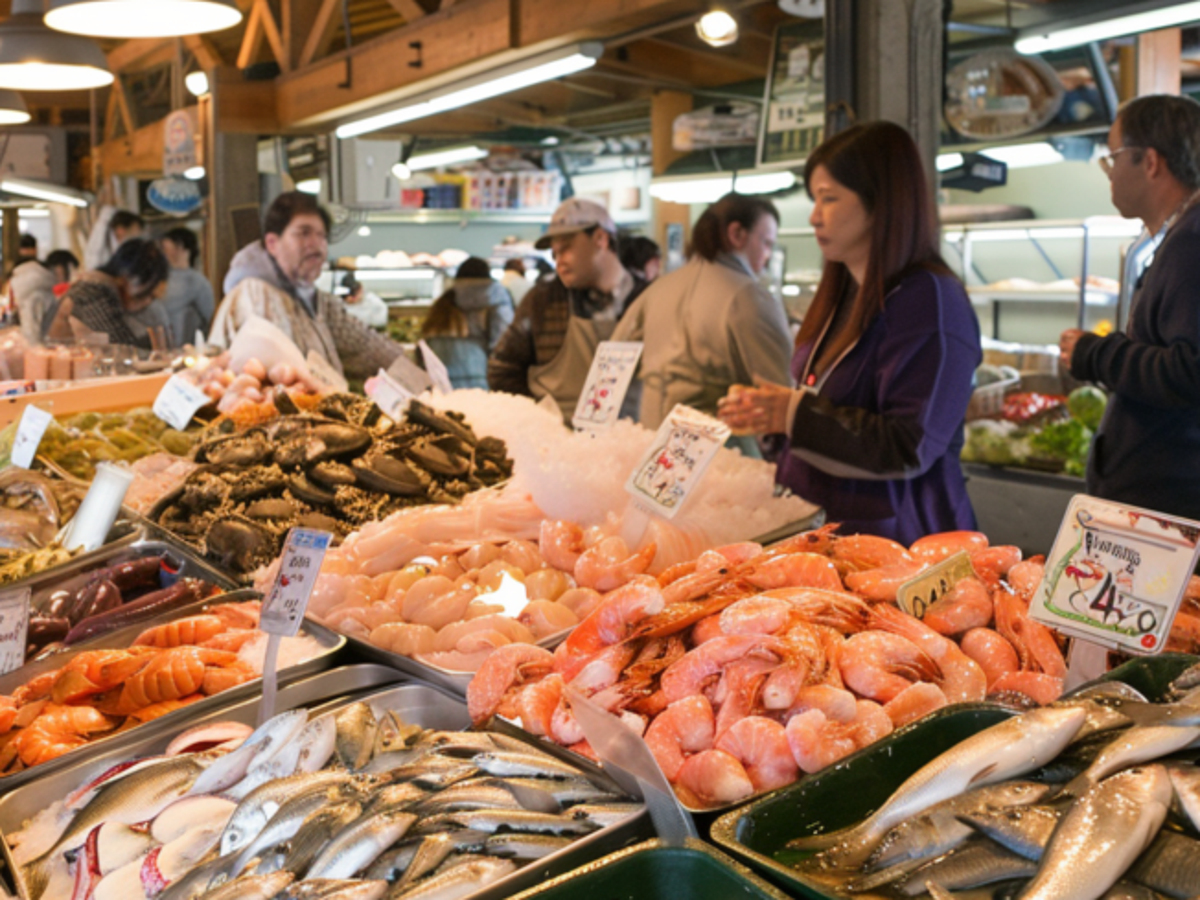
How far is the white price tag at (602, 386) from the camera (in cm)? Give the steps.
Opposite edges: (622, 341), (589, 431)
True size ≈ 27.2 cm
Apparent size = √((622 - 589)² + (431 - 341)²) = 96 px
Focal length ≈ 1190 px
Depth = focal length × true size / apparent size = 1190 × 27.2 / 96 = 337.2 cm
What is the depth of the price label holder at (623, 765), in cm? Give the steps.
Opposite edges: (573, 688), (670, 843)
True size ≈ 23.8 cm
Apparent size = √((670 - 573)² + (843 - 688)²) = 183 px
Depth = focal length × true size / apparent size = 1190 × 23.8 / 183 = 154.8 cm
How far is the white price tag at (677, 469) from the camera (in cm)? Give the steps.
Opposite edges: (706, 414), (642, 508)
True size ≈ 24.6 cm
Apparent size = √((706 - 642)² + (508 - 414)²) = 114 px
Depth = focal length × true size / apparent size = 1190 × 24.6 / 114 = 256.8 cm
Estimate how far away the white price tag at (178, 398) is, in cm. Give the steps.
Opposite edges: (193, 384), (165, 422)
True size ≈ 18.5 cm
Apparent size = √((193 - 165)² + (422 - 384)²) = 47 px
Depth = focal length × true size / apparent size = 1190 × 18.5 / 47 = 468.4 cm
